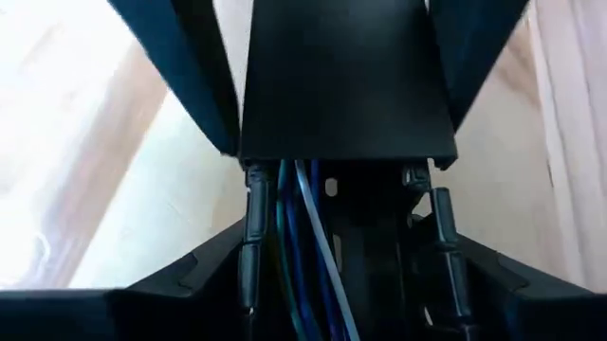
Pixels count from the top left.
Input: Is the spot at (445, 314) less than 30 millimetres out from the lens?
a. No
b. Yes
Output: a. No
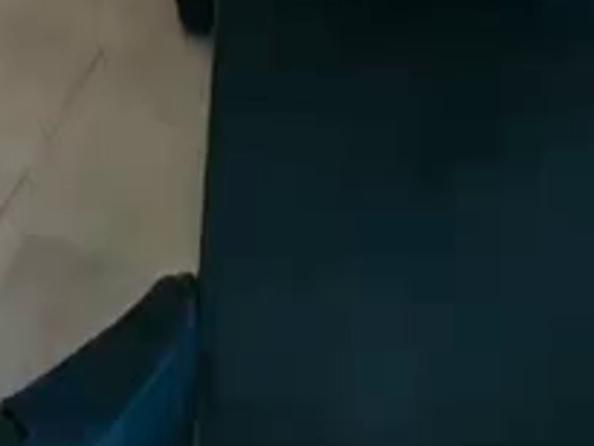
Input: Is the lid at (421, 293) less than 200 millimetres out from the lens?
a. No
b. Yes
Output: b. Yes
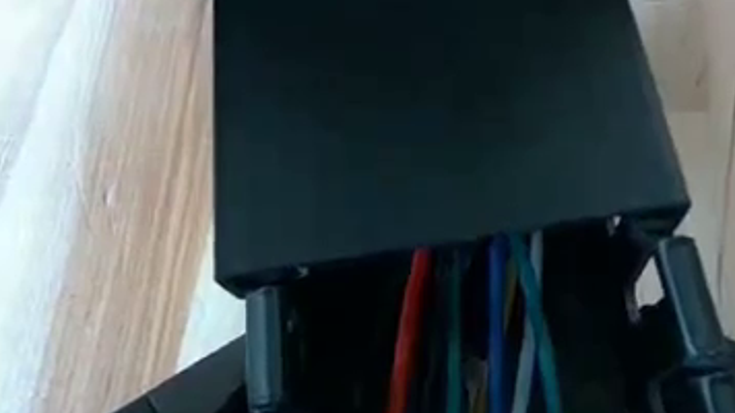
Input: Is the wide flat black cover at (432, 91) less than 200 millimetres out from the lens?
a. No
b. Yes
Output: b. Yes
